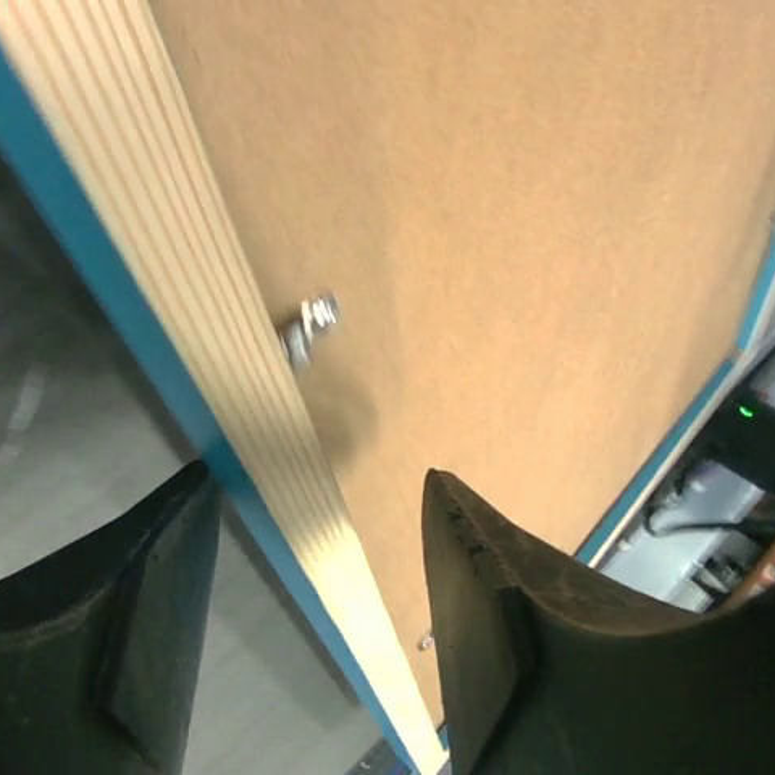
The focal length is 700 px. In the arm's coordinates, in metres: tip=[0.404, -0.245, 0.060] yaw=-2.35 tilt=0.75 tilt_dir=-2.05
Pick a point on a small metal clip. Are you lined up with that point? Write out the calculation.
Small metal clip: pixel (309, 323)
Going straight down, the gripper lands at: (309, 468)
Offset right in the image: about 0.015 m
Offset up in the image: about 0.022 m
Image right, in the arm's axes = (cos(yaw), sin(yaw)) = (cos(-2.35), sin(-2.35)) = (-0.703, -0.711)
Image up, in the arm's axes = (-sin(yaw), cos(yaw)) = (0.711, -0.703)
Move = offset right * image right + offset up * image up = 0.015 * (-0.703, -0.711) + 0.022 * (0.711, -0.703) = (0.005, -0.026) m
New position = tip + move = (0.404, -0.245) + (0.005, -0.026) = (0.409, -0.271) m
Distance to move = sqrt(0.005^2 + (-0.026)^2) = 0.026 m
Lined up (within 0.02 m)? 0.026 >= 0.02, so no
